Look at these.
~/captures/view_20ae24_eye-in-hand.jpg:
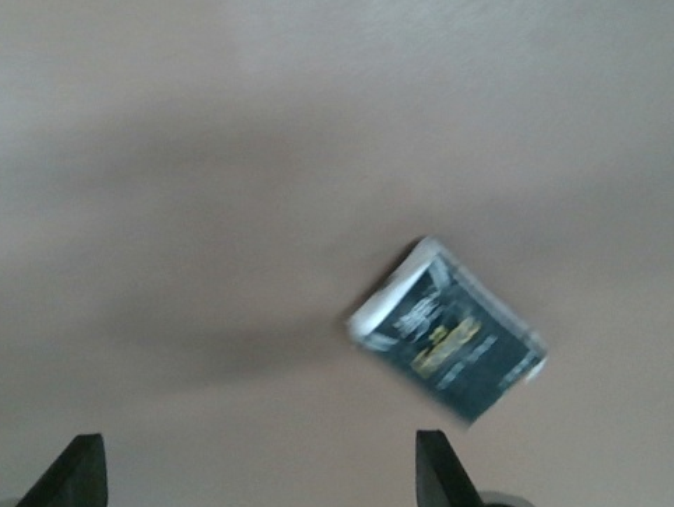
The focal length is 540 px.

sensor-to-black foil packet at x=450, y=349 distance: 259 mm.
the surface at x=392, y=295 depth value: 248 mm.
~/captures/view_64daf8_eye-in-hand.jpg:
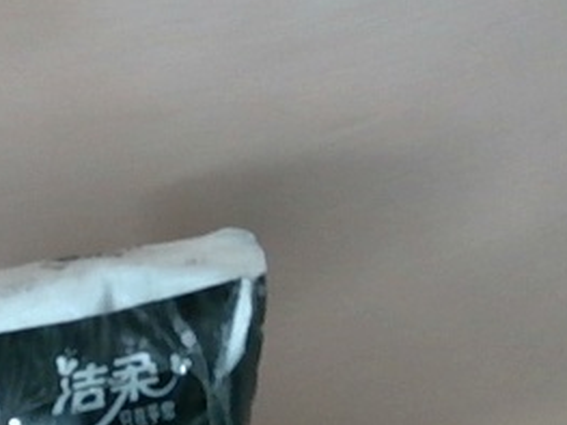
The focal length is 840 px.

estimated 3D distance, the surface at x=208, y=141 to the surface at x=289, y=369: 54 mm.
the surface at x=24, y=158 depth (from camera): 174 mm.
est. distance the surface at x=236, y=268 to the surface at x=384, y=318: 86 mm.
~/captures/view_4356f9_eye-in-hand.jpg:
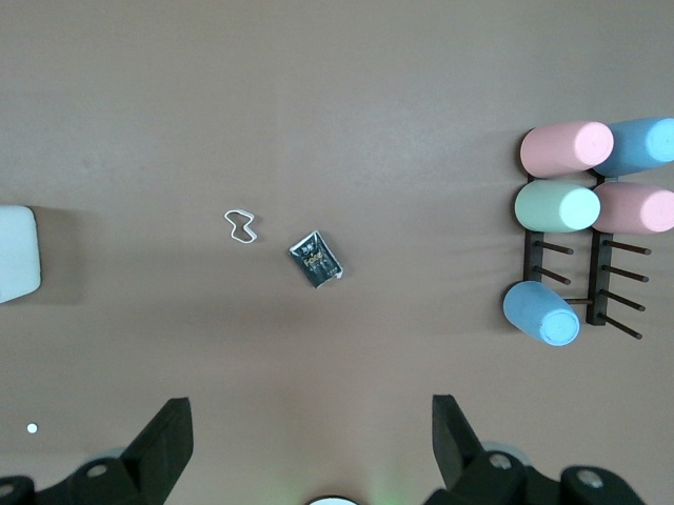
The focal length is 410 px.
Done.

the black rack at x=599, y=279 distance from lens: 644 mm.
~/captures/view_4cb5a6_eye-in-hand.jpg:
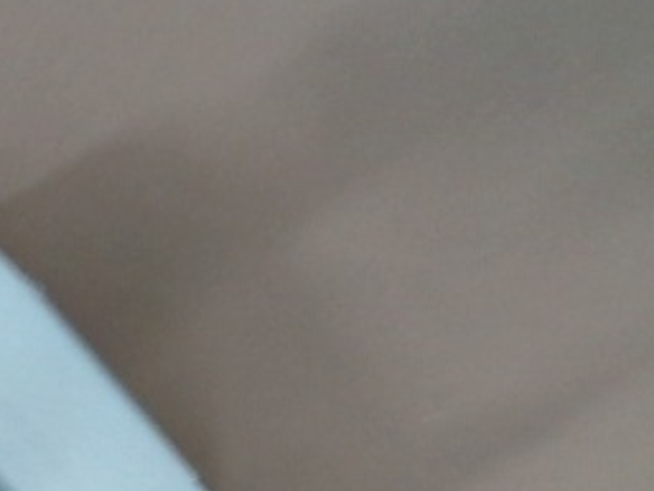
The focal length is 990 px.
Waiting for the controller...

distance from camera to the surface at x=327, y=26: 272 mm.
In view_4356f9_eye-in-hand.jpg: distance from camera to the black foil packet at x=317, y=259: 634 mm.
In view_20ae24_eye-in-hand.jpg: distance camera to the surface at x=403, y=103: 232 mm.
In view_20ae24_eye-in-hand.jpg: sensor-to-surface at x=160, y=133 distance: 230 mm.
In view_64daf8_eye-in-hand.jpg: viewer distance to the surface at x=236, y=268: 107 mm.
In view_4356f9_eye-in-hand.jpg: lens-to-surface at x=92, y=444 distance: 704 mm.
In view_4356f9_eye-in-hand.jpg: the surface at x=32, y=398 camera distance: 690 mm.
